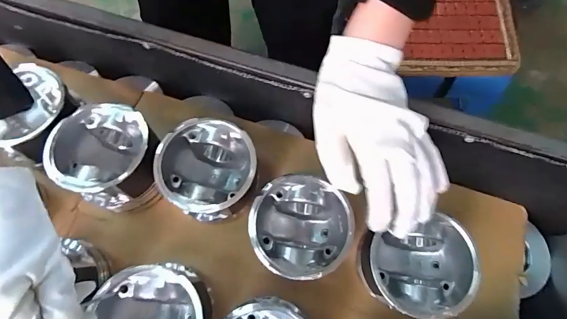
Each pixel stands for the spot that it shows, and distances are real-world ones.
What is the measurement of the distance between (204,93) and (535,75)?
3.338ft

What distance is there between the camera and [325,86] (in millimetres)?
306

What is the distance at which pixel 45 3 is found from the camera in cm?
39.4

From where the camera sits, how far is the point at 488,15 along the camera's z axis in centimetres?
62.8

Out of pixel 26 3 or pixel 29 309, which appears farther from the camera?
pixel 26 3

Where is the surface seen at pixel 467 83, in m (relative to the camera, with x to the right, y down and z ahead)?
(0.360, -0.149, 0.673)

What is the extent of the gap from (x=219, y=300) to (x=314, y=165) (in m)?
0.215

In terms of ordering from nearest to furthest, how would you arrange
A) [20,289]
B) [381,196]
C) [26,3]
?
[20,289]
[381,196]
[26,3]

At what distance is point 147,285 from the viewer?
0.364 m

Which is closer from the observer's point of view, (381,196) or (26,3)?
(381,196)

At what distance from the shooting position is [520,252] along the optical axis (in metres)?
0.459

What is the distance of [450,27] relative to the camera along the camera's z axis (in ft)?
2.065

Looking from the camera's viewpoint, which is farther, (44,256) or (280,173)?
(280,173)

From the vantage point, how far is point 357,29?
0.960ft

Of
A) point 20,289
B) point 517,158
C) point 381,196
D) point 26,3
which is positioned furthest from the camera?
point 517,158

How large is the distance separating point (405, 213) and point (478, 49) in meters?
0.458

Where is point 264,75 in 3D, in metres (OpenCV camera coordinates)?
(-0.020, -0.089, 0.366)

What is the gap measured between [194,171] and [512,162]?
1.351 ft

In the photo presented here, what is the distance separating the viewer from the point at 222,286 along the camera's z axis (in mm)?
445

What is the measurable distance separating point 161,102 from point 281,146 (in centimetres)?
19.7

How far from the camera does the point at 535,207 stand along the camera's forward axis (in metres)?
0.455

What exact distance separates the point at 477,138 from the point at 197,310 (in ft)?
1.057

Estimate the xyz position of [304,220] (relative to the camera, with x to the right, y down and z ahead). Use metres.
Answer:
(0.026, 0.076, 0.439)
